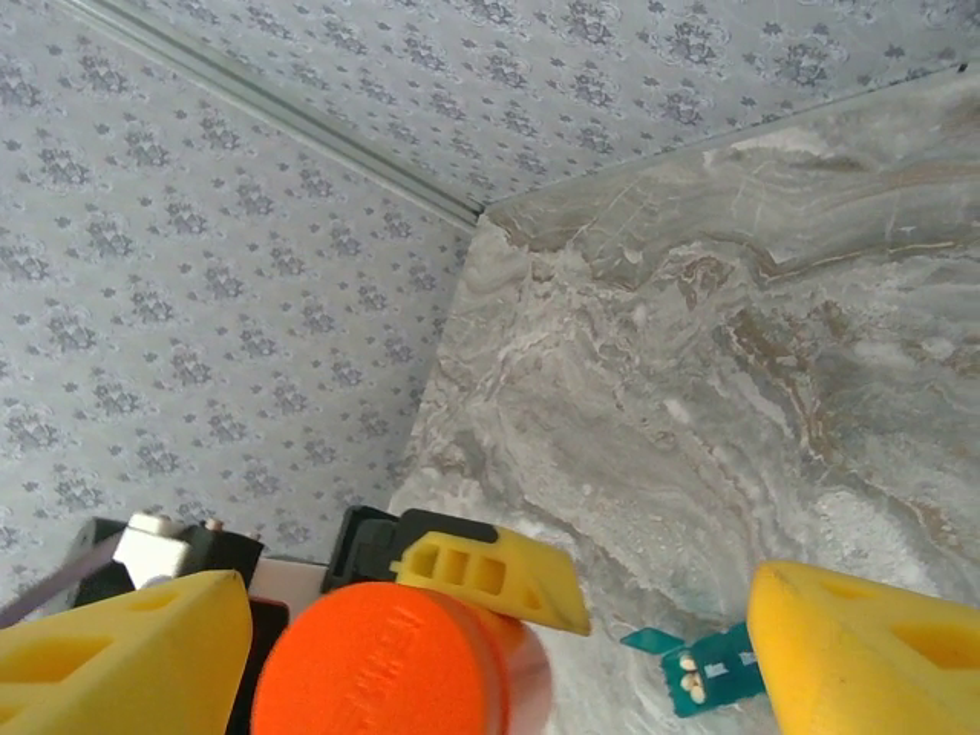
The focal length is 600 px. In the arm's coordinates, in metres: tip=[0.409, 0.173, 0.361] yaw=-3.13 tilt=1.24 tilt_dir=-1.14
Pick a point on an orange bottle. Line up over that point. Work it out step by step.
Orange bottle: at (386, 657)
Spot straight below the gripper: right of the image
Gap right in the image ≈ -0.041 m
Gap up in the image ≈ -0.004 m
Image right, in the arm's axes = (cos(yaw), sin(yaw)) = (cos(-3.13), sin(-3.13)) = (-1.000, -0.012)
Image up, in the arm's axes = (-sin(yaw), cos(yaw)) = (0.012, -1.000)
Move = gap right × image right + gap up × image up = -0.041 × (-1.000, -0.012) + (-0.004) × (0.012, -1.000) = (0.041, 0.004) m
New position = tip + move = (0.409, 0.173) + (0.041, 0.004) = (0.450, 0.177) m
Length of the move = √(0.041² + 0.004²) = 0.041 m
Lined up before the move (within 0.02 m)? 0.041 ≥ 0.02, so no
